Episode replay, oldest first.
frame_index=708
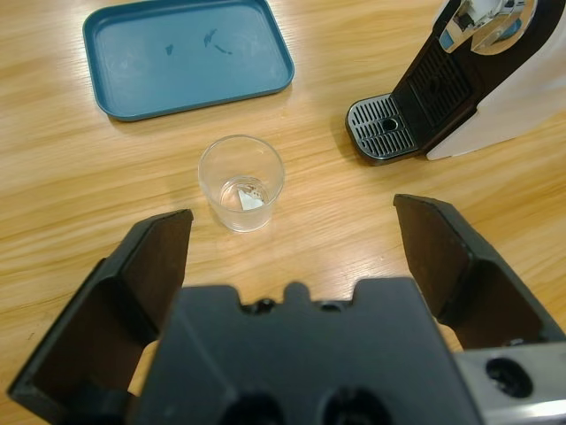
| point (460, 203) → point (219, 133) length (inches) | 12.6 |
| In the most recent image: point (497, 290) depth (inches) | 2.7 |
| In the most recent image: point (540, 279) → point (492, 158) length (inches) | 6.8 |
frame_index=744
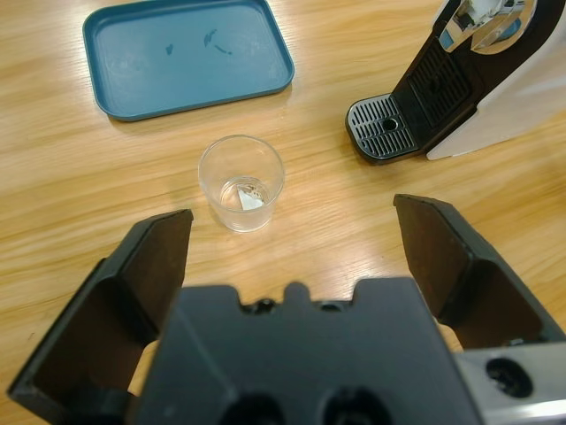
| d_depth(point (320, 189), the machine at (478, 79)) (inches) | 3.6 |
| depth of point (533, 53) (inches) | 7.3 |
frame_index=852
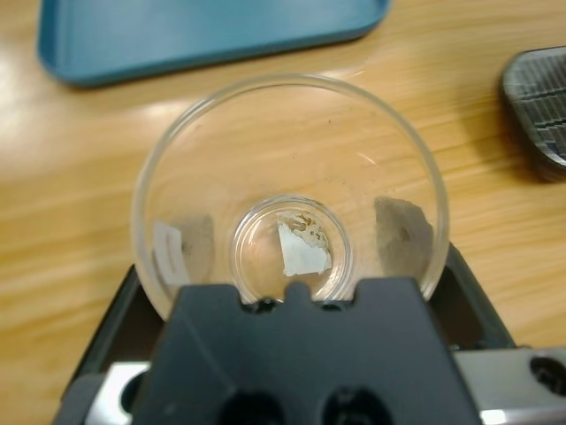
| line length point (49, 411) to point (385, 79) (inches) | 10.6 |
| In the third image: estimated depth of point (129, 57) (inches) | 6.8 |
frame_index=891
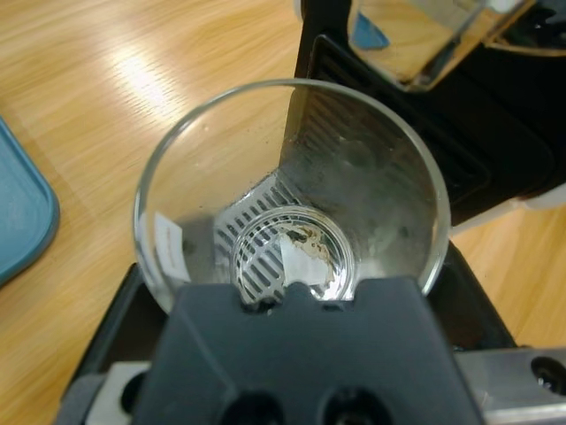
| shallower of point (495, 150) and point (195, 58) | point (495, 150) |
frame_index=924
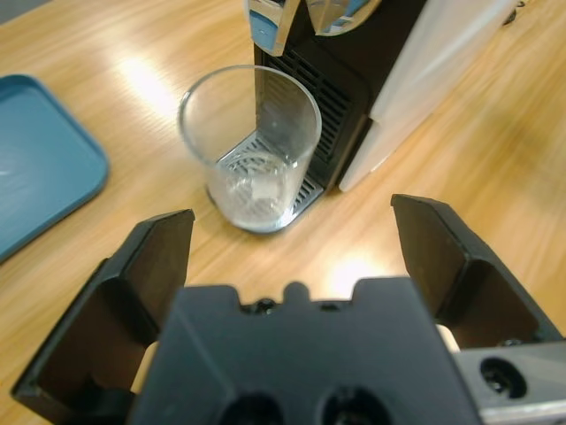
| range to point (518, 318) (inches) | 2.4 |
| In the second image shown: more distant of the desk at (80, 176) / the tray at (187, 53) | tray |
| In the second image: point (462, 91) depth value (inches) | 9.7 |
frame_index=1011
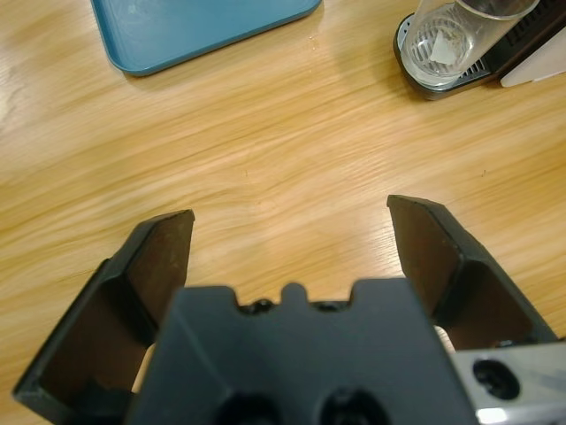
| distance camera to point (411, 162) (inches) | 10.5 |
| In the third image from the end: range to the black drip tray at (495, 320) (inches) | 2.7 |
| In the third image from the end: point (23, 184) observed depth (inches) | 6.2 |
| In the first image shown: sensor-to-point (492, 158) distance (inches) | 14.5 |
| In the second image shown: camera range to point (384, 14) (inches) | 16.0 |
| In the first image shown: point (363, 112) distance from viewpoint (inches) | 12.7 |
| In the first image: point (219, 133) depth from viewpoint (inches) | 12.5 |
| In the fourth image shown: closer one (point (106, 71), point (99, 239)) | point (99, 239) |
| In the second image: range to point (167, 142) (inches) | 12.0 |
